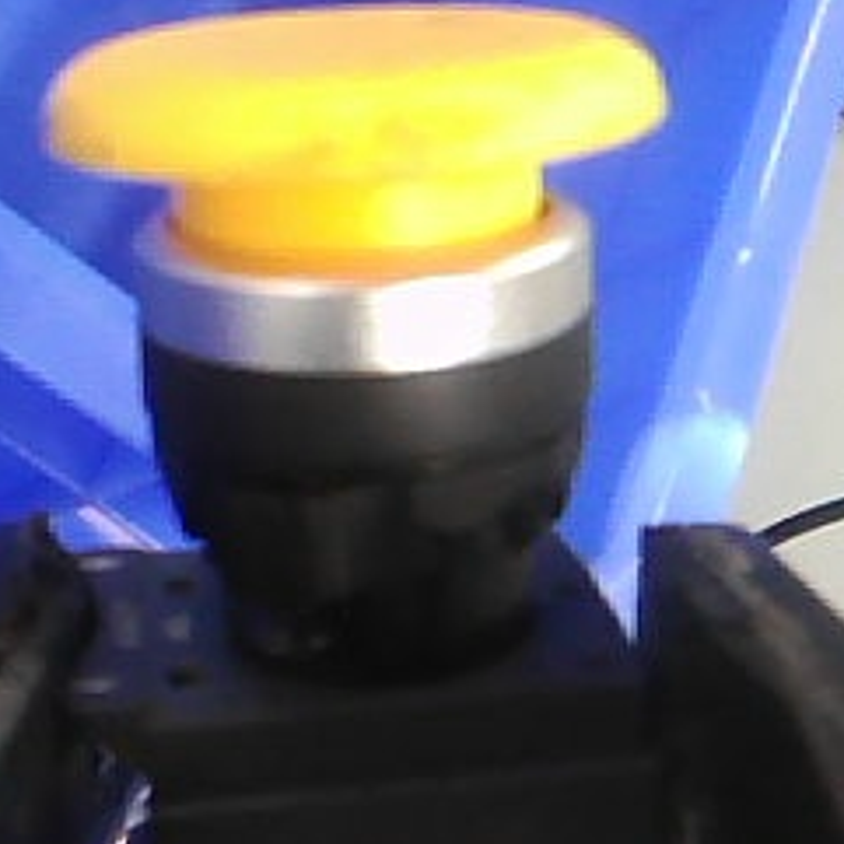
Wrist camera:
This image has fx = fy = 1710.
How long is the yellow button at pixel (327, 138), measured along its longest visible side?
Approximately 3 centimeters

